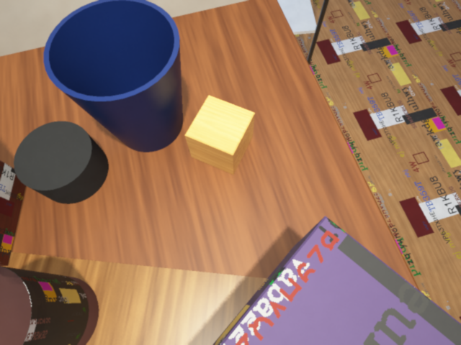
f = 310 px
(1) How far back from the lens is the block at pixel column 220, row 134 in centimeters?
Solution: around 20.9 centimetres
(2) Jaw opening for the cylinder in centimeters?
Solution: around 6.0 centimetres
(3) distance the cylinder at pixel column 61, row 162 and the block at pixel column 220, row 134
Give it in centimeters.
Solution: around 10.8 centimetres
